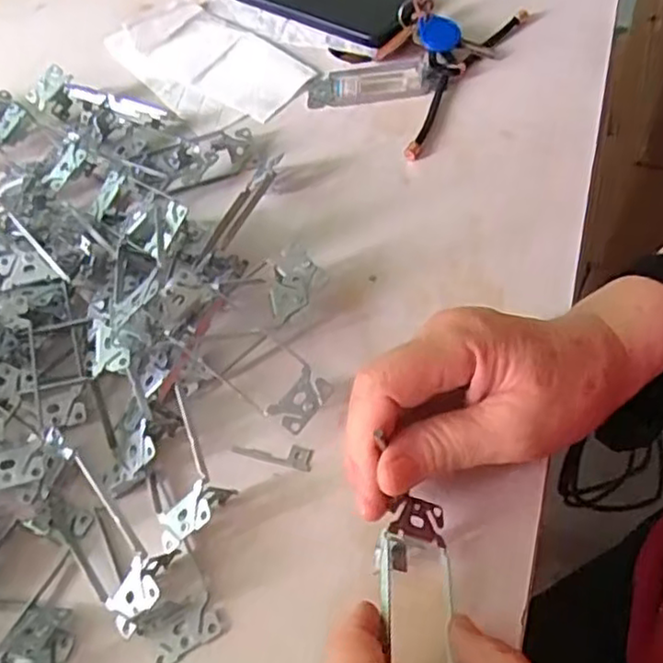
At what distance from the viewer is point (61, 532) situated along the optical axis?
1.090 feet

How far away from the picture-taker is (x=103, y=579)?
1.044ft

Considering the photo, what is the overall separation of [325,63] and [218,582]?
394 mm

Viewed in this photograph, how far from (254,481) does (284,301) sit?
10.0 cm

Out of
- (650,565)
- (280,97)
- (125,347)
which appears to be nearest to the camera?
(125,347)

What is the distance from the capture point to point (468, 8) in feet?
1.77

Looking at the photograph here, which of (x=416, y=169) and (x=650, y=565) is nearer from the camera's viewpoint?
(x=650, y=565)

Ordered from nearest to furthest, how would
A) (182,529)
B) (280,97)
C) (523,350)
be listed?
(523,350) < (182,529) < (280,97)

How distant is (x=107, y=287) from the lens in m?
0.38

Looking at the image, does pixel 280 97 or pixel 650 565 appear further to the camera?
pixel 280 97

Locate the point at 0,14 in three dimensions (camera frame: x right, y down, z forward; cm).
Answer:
(-30.0, -28.8, 60.5)

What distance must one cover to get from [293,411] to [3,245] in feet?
0.69

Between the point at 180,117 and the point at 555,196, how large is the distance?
28.2cm

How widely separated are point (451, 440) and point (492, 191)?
0.721ft

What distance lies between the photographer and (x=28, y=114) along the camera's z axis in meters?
0.49

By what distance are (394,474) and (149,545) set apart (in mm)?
136

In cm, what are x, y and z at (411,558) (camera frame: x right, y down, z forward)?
(3.8, 10.8, 31.3)

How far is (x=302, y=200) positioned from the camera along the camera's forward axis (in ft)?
1.46

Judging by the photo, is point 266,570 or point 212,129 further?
point 212,129

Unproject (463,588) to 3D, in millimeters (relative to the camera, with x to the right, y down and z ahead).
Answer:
(60, 116, 298)

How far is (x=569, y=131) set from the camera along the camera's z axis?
455 mm

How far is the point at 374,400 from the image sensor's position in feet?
0.90

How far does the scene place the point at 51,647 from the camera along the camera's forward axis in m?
0.30
